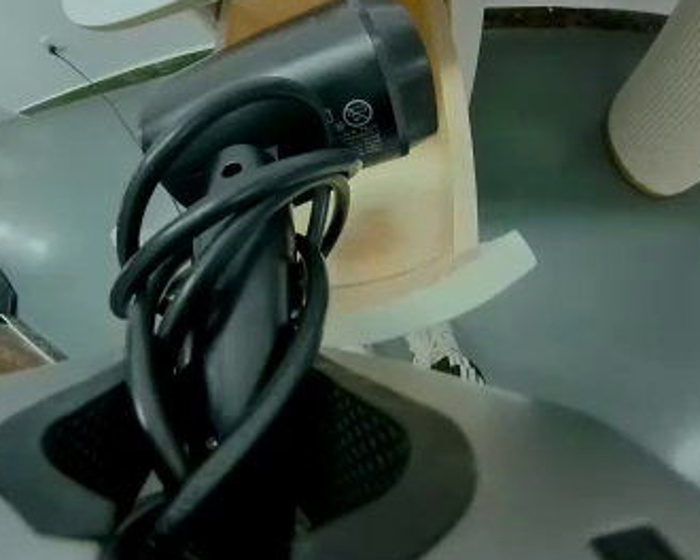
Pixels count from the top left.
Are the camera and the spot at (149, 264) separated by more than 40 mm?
Yes.

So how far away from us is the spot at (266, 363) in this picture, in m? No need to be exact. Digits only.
0.09

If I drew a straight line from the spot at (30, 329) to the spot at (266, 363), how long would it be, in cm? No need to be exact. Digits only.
196

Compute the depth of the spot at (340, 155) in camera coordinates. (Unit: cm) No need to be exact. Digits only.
10

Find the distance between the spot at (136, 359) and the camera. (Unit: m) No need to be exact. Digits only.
0.07

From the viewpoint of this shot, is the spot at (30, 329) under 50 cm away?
No.

